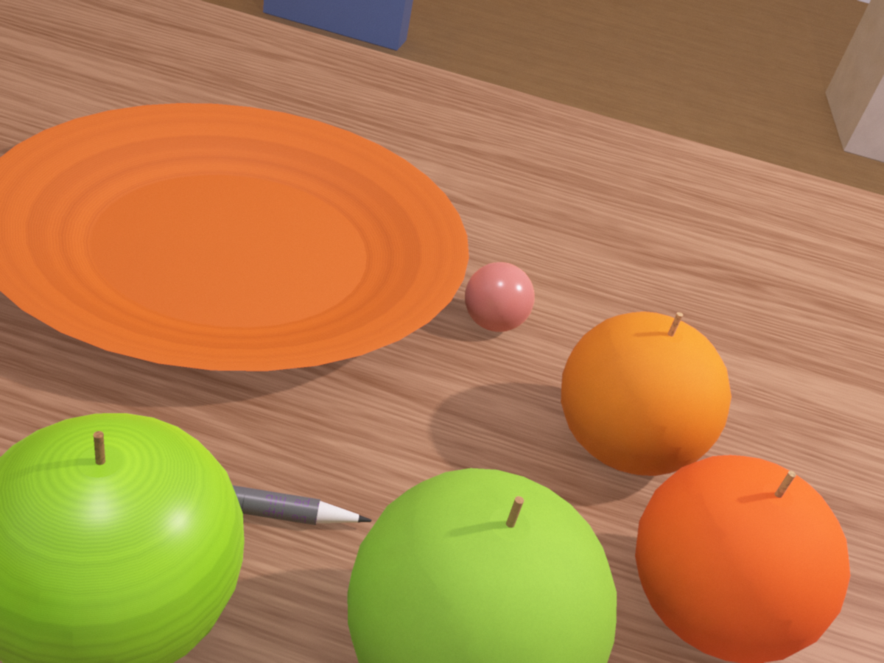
How much farther away does the surface at (x=166, y=192) sit than the surface at (x=720, y=499)? Report lengths in centimetres. 17.8 centimetres more distance.
How much farther away does the surface at (x=157, y=413) sit than the surface at (x=484, y=491)? Report lengths in centimetres. 9.5 centimetres more distance.
How far is the ball seen at (x=499, y=297) located from the plate seen at (x=224, y=237)? Report lengths in centimetres. They're about 14.3 centimetres apart.
Along the camera's viewing axis, how much farther is the surface at (x=154, y=93) than the surface at (x=202, y=577)? Report lengths in centimetres. About 31.9 centimetres.
Looking at this photo, what's the depth of the plate seen at (x=224, y=237)? Report lengths in centimetres. 43.4 centimetres from the camera.
The surface at (x=202, y=577) is how far from the surface at (x=226, y=138)? Report lengths in centimetres. Close to 32.2 centimetres.
How far is the ball seen at (x=499, y=297) from where the picture was taken? Report lengths in centimetres. Maybe 40.0 centimetres.
